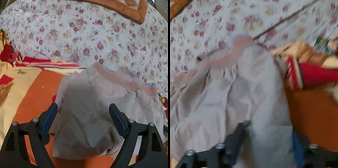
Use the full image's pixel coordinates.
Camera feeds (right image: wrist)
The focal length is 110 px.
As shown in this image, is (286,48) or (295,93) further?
(286,48)

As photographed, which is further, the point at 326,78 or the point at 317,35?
the point at 317,35

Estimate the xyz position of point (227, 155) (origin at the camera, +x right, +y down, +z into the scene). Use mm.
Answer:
(-22, 53, 64)

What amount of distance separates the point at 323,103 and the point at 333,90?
1.33 inches

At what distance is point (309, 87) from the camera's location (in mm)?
164

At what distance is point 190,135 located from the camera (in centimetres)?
12.2

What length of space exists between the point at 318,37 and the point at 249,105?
26.2cm

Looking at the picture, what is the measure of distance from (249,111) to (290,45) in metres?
0.200

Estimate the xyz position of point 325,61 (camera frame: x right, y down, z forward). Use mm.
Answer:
(143, -52, 179)

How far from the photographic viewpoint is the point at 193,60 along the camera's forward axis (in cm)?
34.1

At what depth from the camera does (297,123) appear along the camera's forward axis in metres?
0.132

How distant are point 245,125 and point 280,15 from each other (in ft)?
0.910

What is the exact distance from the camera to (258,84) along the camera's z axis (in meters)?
0.151

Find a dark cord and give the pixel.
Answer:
[290, 17]

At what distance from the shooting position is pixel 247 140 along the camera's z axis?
10.0 cm

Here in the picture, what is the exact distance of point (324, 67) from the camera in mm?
172

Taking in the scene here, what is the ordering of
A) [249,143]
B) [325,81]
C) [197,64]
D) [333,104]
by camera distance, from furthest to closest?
[197,64] > [325,81] > [333,104] > [249,143]

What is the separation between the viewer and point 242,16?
0.865 feet
